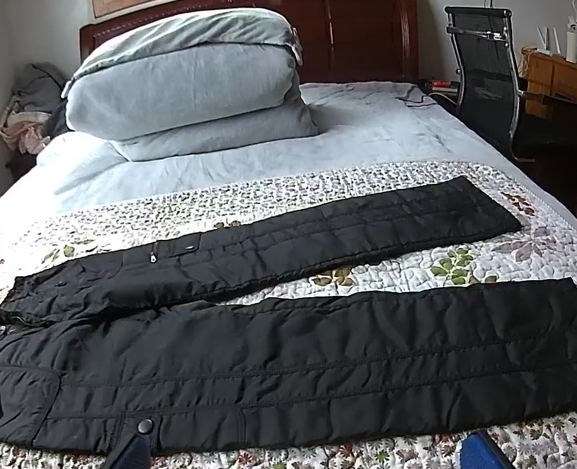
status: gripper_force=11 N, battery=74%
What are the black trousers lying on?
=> The floral quilted cover on the bed.
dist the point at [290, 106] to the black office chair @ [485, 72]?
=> That's roughly 33.4 inches.
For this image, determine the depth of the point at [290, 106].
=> Close to 44.8 inches.
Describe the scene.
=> A pair of black padded trousers is laid out on a bed with a floral quilted cover. Folded pale bedding is piled near the dark wooden headboard. A black office chair and a wooden desk stand to the right, and some clothes are heaped on the left.
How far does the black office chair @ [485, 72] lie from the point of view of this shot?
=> Estimated at 52.5 inches.
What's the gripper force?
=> The gripper force is 11 N.
